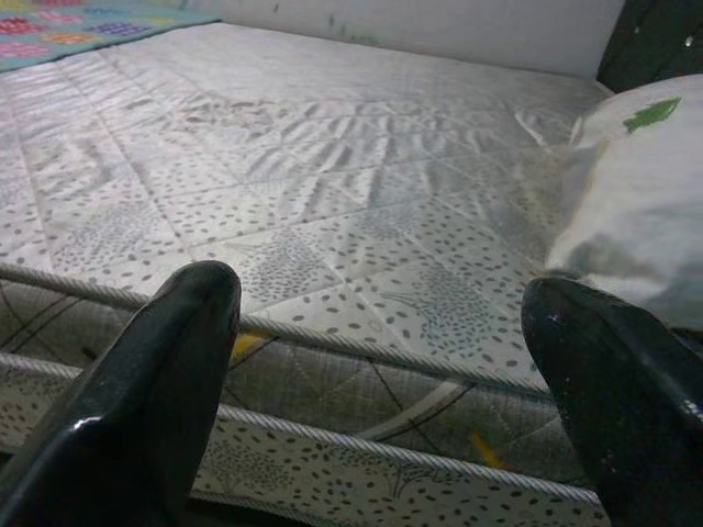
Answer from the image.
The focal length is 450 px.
Question: farther from camera: pixel column 629, row 184 or pixel column 296, row 141?
a. pixel column 296, row 141 b. pixel column 629, row 184
Answer: a

Question: Which of pixel column 114, row 93 or pixel column 590, row 412 is the shorter distance from the camera?
a. pixel column 590, row 412 b. pixel column 114, row 93
Answer: a

Question: What's the distance to pixel column 345, row 351 from the camera position?
a. 12.4 in b. 21.0 in c. 59.8 in d. 35.4 in
Answer: a

Question: Estimate how far from the lens pixel column 476, row 119 is.
a. 33.5 in b. 5.3 in c. 18.1 in d. 9.8 in
Answer: a

